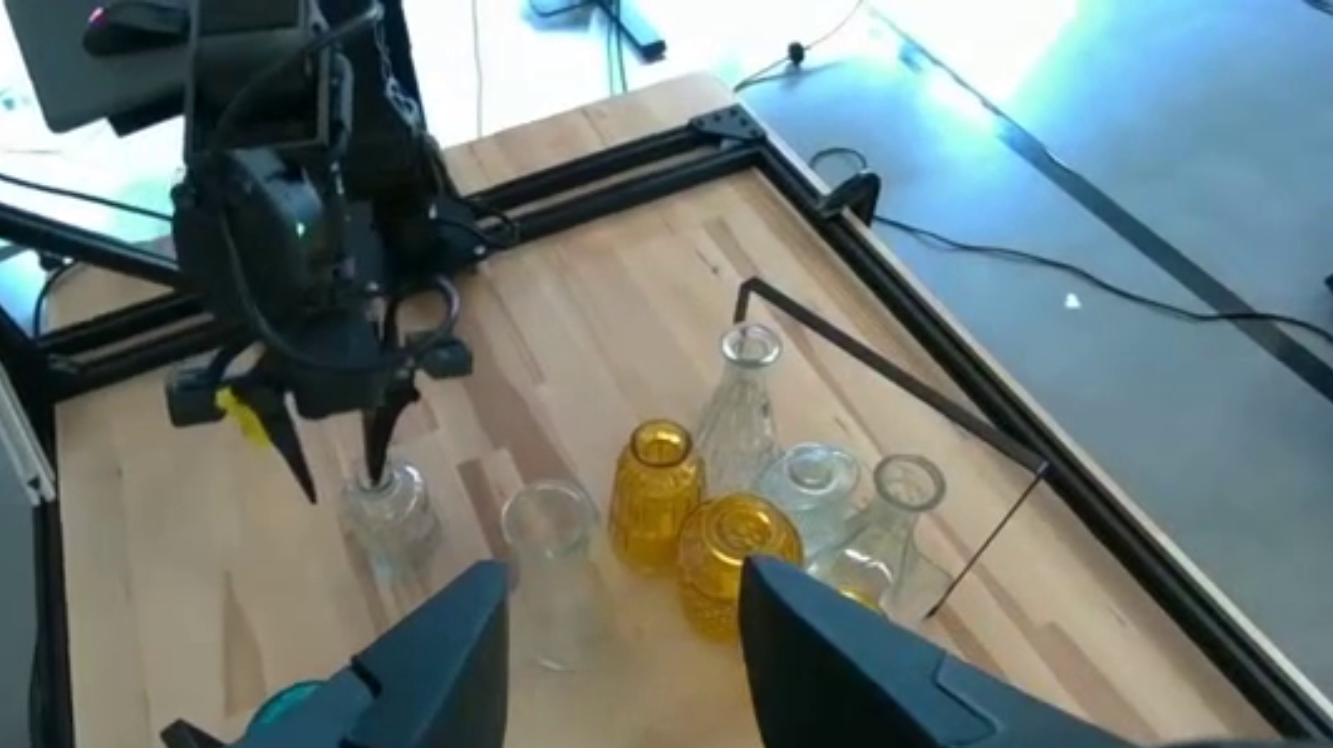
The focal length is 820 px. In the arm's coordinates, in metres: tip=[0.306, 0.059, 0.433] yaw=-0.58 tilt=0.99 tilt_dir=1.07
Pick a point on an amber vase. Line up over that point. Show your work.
Amber vase: at (653, 478)
Where the gripper would land: below the image
Gap right in the image ≈ 0.014 m
Gap up in the image ≈ 0.220 m
Image right, in the arm's axes = (cos(yaw), sin(yaw)) = (cos(-0.58), sin(-0.58)) = (0.836, -0.548)
Image up, in the arm's axes = (-sin(yaw), cos(yaw)) = (0.548, 0.836)
Move = gap right * image right + gap up * image up = 0.014 * (0.836, -0.548) + 0.220 * (0.548, 0.836) = (0.132, 0.176) m
Goal = tip + move = (0.306, 0.059) + (0.132, 0.176) = (0.438, 0.235) m
Length of the move = sqrt(0.132^2 + 0.176^2) = 0.220 m
Lined up already (within 0.02 m)? 0.220 >= 0.02, so no
